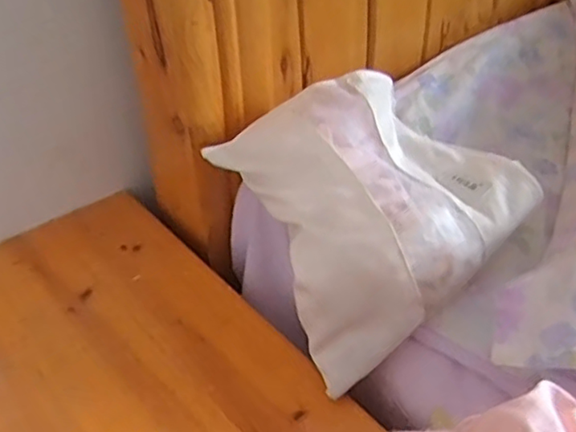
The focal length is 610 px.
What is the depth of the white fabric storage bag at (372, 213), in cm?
45.6
